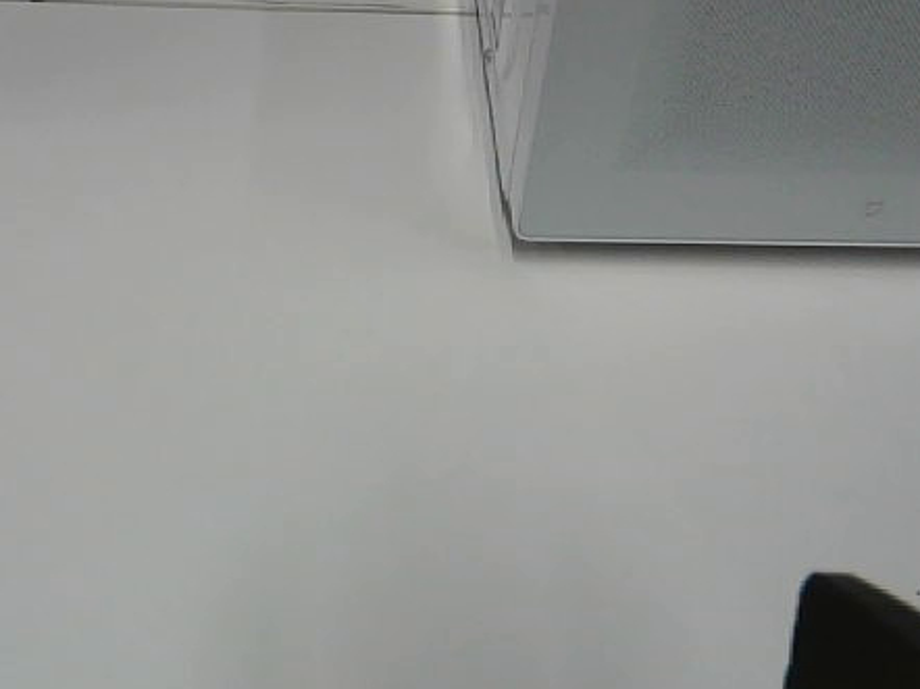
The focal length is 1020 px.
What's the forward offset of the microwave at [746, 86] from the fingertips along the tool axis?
14.8in
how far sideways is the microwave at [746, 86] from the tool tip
6.7in right
